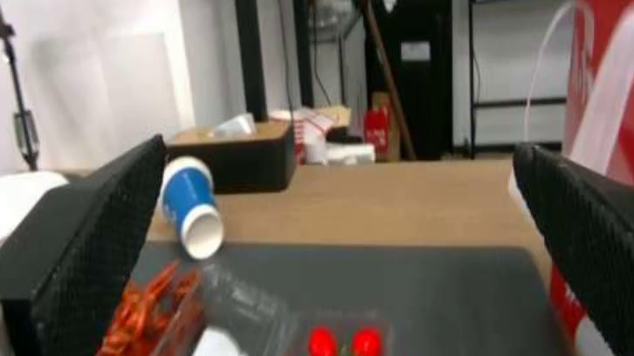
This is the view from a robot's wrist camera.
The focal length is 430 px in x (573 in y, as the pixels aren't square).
- Estimate how far from the lens the blue paper cup near (188,202) is. Measure in centimetres. Leave out the unit.
= 61.2
- With the gripper opened to 10 cm, will the blue paper cup near (188,202) fit between the fingers? True or false?
= True
